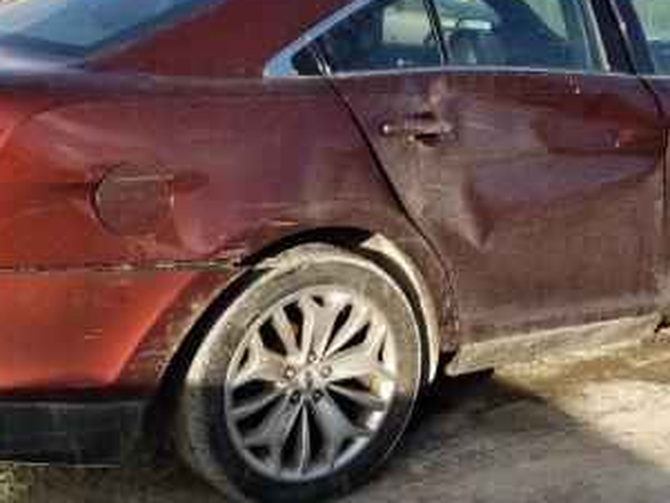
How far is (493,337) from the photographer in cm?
375

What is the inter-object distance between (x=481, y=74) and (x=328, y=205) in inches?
29.5

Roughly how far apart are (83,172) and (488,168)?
1.29 metres

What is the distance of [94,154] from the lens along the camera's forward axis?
9.58 feet

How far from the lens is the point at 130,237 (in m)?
2.99

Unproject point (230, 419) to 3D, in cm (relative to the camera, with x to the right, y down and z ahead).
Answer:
(-28, 46, 323)

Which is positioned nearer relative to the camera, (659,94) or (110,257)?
(110,257)

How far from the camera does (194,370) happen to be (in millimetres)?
3167

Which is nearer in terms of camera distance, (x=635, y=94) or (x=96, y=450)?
(x=96, y=450)

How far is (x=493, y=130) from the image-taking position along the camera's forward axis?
3.61 m

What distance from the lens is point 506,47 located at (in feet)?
12.4

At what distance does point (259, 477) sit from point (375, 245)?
2.41ft

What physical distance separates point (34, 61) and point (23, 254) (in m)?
0.59

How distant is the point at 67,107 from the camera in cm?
291

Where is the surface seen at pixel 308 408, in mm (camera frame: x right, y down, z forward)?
(-75, 447, 3387)

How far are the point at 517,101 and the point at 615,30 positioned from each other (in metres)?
0.61

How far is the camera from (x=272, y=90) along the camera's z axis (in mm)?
3222

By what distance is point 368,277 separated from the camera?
3.38 metres

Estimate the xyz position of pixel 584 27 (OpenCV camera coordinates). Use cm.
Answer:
(85, -76, 399)

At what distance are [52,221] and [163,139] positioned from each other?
13.7 inches
